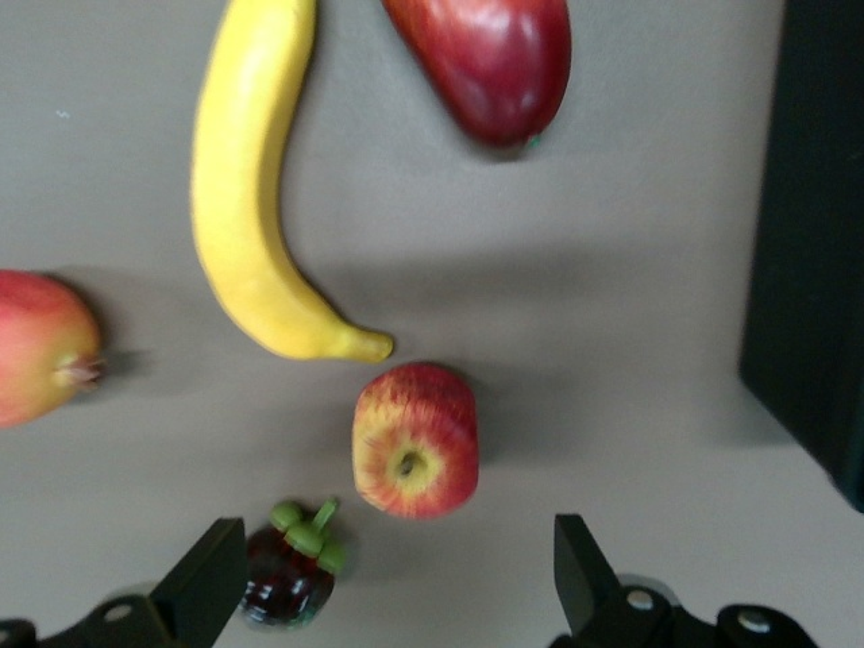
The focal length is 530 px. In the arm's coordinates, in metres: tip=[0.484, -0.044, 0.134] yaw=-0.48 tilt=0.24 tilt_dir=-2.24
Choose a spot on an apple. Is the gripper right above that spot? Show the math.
Apple: at (415, 459)
Going straight down, the gripper lands at: (422, 400)
Gap right in the image ~ -0.004 m
Gap up in the image ~ -0.026 m
Image right, in the arm's axes = (cos(yaw), sin(yaw)) = (cos(-0.48), sin(-0.48)) = (0.887, -0.462)
Image up, in the arm's axes = (-sin(yaw), cos(yaw)) = (0.462, 0.887)
Move = gap right * image right + gap up * image up = -0.004 * (0.887, -0.462) + (-0.026) * (0.462, 0.887) = (-0.016, -0.021) m
Target = tip + move = (0.484, -0.044) + (-0.016, -0.021) = (0.468, -0.065) m
Distance to move = sqrt((-0.016)**2 + (-0.021)**2) = 0.026 m
Lined up (within 0.02 m)? 0.026 >= 0.02, so no
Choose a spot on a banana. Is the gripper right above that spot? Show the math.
Banana: at (265, 37)
Going straight down, the gripper lands at: (422, 400)
Gap right in the image ~ -0.062 m
Gap up in the image ~ 0.160 m
Image right, in the arm's axes = (cos(yaw), sin(yaw)) = (cos(-0.48), sin(-0.48)) = (0.887, -0.462)
Image up, in the arm's axes = (-sin(yaw), cos(yaw)) = (0.462, 0.887)
Move = gap right * image right + gap up * image up = -0.062 * (0.887, -0.462) + 0.160 * (0.462, 0.887) = (0.019, 0.171) m
Target = tip + move = (0.484, -0.044) + (0.019, 0.171) = (0.503, 0.127) m
Distance to move = sqrt(0.019**2 + 0.171**2) = 0.172 m
Lined up (within 0.02 m)? 0.172 >= 0.02, so no
